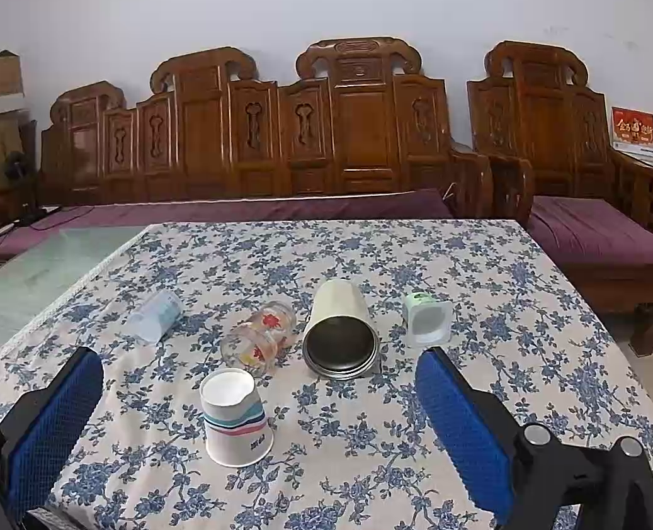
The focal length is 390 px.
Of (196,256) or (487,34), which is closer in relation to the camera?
(196,256)

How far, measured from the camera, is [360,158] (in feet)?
5.026

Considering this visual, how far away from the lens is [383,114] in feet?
4.877

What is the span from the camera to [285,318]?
0.513 m

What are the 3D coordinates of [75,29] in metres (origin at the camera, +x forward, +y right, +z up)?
(1.470, -1.293, 1.277)

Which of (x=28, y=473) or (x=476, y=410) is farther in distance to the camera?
(x=476, y=410)

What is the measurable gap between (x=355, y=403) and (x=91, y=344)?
40.9 cm

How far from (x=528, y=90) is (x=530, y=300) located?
1.214 meters

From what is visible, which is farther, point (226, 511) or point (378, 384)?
point (378, 384)

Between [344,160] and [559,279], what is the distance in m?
1.069

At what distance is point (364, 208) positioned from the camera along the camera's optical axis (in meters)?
1.385

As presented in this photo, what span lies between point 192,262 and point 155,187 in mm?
1080

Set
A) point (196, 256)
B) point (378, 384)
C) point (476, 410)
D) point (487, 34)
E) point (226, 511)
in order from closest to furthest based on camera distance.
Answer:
1. point (476, 410)
2. point (226, 511)
3. point (378, 384)
4. point (196, 256)
5. point (487, 34)

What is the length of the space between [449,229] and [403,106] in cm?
80.7

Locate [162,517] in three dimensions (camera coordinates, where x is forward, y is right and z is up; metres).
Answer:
(0.279, -0.139, -0.238)

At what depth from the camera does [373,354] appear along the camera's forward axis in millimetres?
459

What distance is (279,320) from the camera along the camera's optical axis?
0.500m

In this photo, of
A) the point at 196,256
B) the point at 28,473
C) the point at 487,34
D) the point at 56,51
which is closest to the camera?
the point at 28,473

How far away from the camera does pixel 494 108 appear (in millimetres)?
1421

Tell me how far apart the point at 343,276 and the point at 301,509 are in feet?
1.472

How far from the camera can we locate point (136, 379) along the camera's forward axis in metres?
0.458

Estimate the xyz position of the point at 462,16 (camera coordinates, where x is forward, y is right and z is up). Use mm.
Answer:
(1329, 625, 1020)

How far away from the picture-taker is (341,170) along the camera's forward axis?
1.547 m
